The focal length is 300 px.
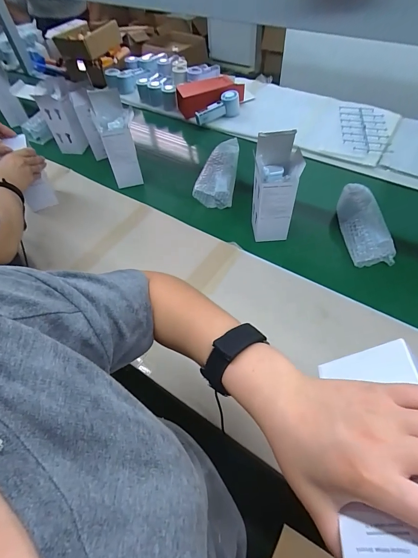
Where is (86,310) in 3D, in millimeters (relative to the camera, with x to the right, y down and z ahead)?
(-92, 24, 227)

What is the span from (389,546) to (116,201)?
0.84 m

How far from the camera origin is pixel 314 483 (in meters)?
0.18

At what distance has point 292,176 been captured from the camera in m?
0.56

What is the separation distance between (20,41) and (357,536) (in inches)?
78.71

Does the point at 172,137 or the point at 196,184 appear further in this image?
the point at 172,137

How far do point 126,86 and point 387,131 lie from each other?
3.107 feet

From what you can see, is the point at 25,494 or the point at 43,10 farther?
the point at 43,10

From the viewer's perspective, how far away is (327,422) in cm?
17.6

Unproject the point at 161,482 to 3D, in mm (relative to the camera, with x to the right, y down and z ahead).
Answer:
(-29, 123, 182)

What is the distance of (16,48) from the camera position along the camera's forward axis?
1387mm

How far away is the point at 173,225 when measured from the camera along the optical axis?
29.62 inches

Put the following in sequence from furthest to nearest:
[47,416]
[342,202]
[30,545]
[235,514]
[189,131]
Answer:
1. [189,131]
2. [342,202]
3. [235,514]
4. [47,416]
5. [30,545]

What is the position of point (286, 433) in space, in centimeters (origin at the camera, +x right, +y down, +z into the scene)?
(4.9, 9.8, 19.1)

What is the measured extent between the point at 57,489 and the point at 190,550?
89 mm

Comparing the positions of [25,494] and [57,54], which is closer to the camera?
[25,494]

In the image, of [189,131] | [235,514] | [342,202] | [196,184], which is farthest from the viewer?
[189,131]

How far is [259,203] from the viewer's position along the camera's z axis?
63.3 cm

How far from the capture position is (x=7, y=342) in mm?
165

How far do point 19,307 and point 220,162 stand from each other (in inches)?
28.06

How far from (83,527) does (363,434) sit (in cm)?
15.3

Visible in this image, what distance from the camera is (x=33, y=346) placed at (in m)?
0.17

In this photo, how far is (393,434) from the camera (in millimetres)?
163
